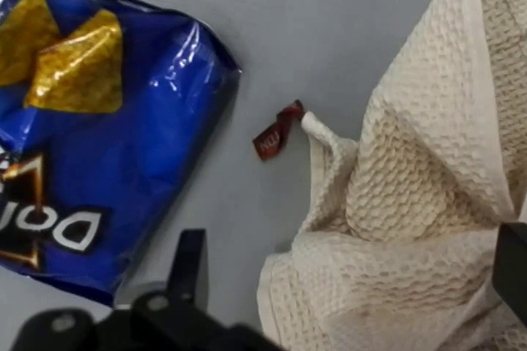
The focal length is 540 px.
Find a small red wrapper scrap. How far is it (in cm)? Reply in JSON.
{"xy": [278, 132], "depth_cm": 25.2}
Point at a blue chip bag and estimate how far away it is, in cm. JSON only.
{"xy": [144, 142], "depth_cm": 22.0}
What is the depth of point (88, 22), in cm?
18.9
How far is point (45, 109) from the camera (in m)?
0.193
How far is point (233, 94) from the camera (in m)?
0.247
